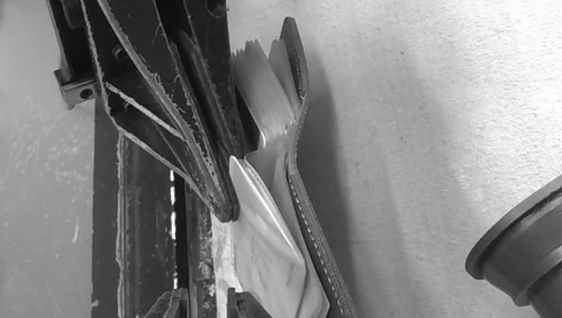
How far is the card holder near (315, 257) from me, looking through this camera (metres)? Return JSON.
{"estimate_m": 0.173}
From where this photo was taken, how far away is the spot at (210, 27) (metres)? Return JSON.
{"estimate_m": 0.181}
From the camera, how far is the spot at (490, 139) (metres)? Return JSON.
{"estimate_m": 0.205}
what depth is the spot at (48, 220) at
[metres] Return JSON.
{"estimate_m": 0.467}
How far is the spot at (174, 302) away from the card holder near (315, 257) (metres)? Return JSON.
{"estimate_m": 0.064}
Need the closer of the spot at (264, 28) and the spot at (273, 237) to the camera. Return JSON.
{"estimate": "spot at (273, 237)"}
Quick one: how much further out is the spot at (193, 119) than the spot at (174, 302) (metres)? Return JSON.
{"estimate_m": 0.057}
